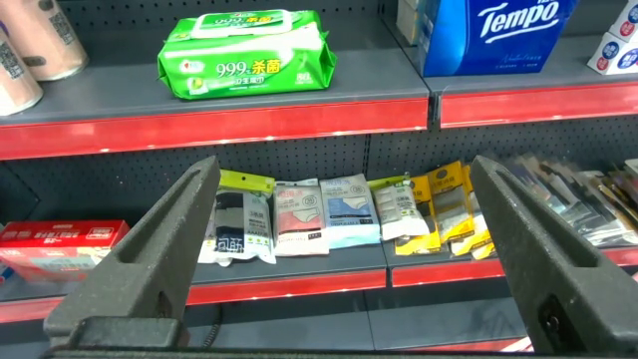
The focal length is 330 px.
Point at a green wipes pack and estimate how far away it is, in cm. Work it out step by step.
Pixel: (253, 53)
Edges: (157, 60), (327, 46)
Size in pixels = √((327 - 157)² + (60 - 46)²) = 171 px
Physical size ≈ 18.8 cm
Distance from the camera = focal length · physical size / size in pixels = 330 · 18.8 / 171 = 36.3 cm
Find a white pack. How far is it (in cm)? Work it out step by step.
Pixel: (300, 224)
Edges: (275, 219), (323, 216)
Size in pixels = √((323 - 275)² + (219 - 216)²) = 48 px
Physical size ≈ 11.0 cm
Distance from the camera = focal length · physical size / size in pixels = 330 · 11.0 / 48 = 75.6 cm
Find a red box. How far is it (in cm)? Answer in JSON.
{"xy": [52, 250], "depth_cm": 62.6}
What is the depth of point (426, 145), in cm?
81.6
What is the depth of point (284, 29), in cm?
36.8
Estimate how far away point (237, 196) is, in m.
0.768
